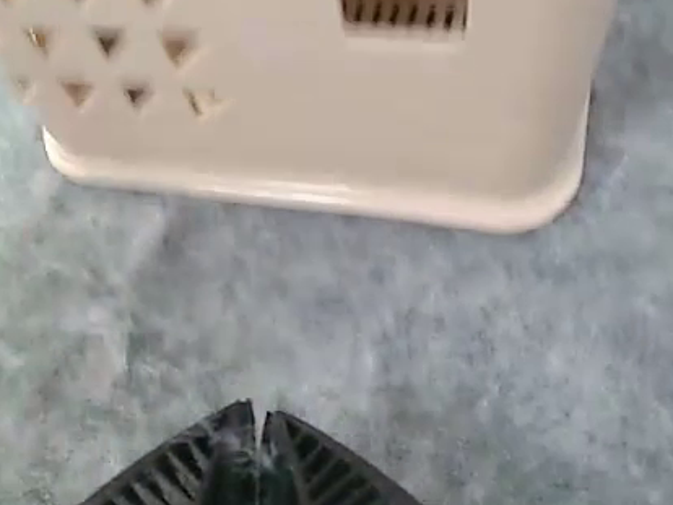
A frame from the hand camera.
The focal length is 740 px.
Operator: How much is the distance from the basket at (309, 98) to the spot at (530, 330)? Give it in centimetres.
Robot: 6.8 centimetres
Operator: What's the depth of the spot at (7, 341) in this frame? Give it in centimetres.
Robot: 17.9 centimetres
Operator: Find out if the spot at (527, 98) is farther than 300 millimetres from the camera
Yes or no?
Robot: no
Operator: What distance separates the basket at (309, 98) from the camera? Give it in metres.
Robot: 0.154 metres
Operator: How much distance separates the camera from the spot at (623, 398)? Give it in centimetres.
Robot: 15.3 centimetres
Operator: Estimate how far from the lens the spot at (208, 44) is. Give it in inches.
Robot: 5.7 inches
